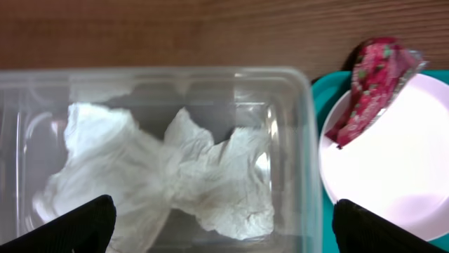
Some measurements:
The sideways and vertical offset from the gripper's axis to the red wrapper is seventeen centimetres to the right and three centimetres up.
